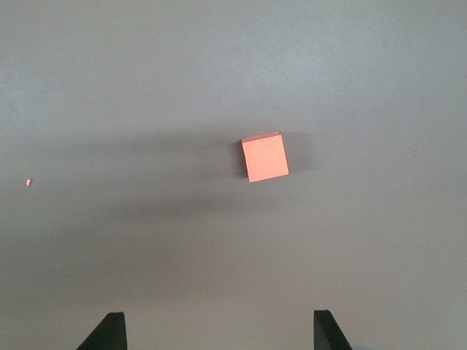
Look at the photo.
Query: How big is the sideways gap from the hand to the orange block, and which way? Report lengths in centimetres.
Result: Looks like 4.7 centimeters right.
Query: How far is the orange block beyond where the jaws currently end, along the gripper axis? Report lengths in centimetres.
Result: Approximately 30.9 centimeters.
